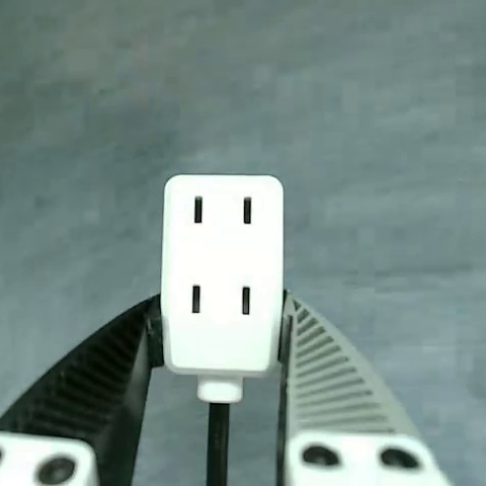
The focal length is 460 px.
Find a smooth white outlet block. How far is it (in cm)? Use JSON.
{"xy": [223, 263], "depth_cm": 11.7}
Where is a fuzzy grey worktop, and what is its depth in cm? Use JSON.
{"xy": [400, 122], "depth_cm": 15.9}
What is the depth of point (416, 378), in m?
0.171
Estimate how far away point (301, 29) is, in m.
0.164
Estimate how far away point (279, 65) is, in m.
0.168
